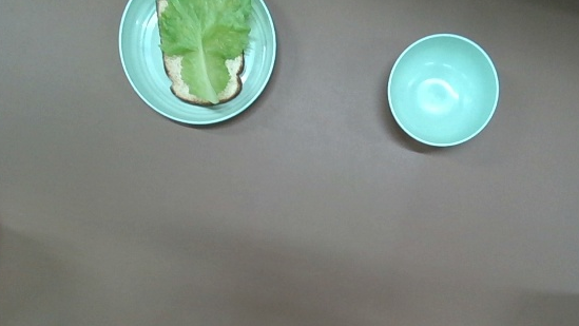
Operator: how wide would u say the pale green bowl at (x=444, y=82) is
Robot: 5in
